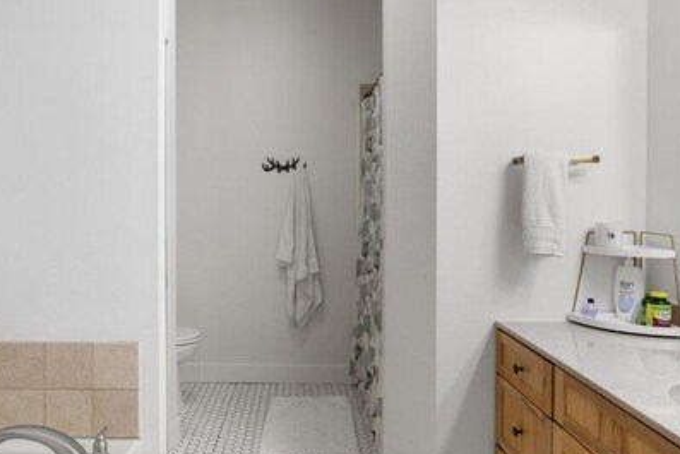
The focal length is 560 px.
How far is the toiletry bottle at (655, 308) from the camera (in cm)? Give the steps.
Opposite edges: (656, 290), (656, 327)
Real size ~ 12.4 cm
Size in pixels = 327 - 290 = 37 px
Depth = focal length * real size / size in pixels = 560 * 12.4 / 37 = 187.7 cm
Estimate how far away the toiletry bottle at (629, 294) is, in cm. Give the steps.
Opposite edges: (629, 258), (629, 322)
Real size ~ 22.3 cm
Size in pixels = 322 - 258 = 64 px
Depth = focal length * real size / size in pixels = 560 * 22.3 / 64 = 195.1 cm
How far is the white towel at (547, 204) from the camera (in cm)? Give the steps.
Opposite edges: (545, 153), (541, 256)
Real size ~ 35.4 cm
Size in pixels = sqrt((545 - 541)**2 + (256 - 153)**2) = 103 px
Depth = focal length * real size / size in pixels = 560 * 35.4 / 103 = 192.5 cm
